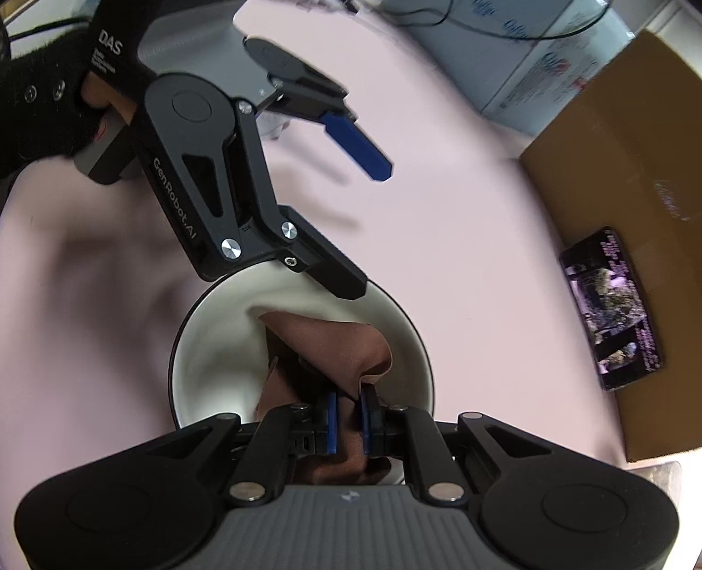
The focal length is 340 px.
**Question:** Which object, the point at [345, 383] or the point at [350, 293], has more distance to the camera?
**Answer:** The point at [350, 293].

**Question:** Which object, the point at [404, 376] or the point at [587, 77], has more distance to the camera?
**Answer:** The point at [587, 77].

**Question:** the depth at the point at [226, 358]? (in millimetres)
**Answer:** About 137 mm.

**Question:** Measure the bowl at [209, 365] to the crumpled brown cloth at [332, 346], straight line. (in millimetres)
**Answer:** About 54 mm.

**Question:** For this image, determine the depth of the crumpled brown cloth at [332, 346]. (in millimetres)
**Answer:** About 127 mm.

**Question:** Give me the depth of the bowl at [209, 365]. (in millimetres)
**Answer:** About 132 mm.

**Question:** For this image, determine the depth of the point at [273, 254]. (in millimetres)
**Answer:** About 133 mm.

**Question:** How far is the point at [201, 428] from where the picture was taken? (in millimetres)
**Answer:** About 76 mm.

